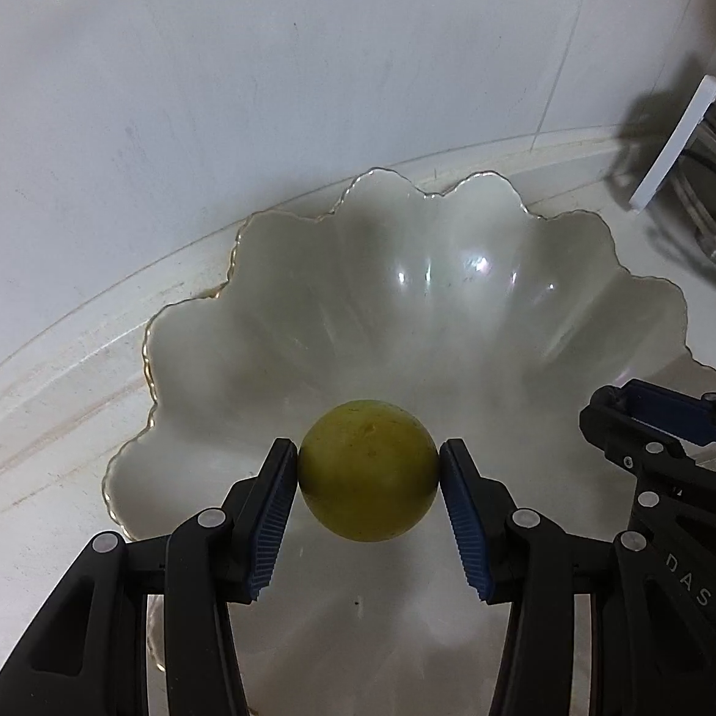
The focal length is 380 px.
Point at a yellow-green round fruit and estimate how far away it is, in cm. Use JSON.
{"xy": [366, 461], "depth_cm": 9.7}
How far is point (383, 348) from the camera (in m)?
0.195
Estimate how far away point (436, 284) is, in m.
0.195
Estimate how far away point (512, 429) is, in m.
0.182
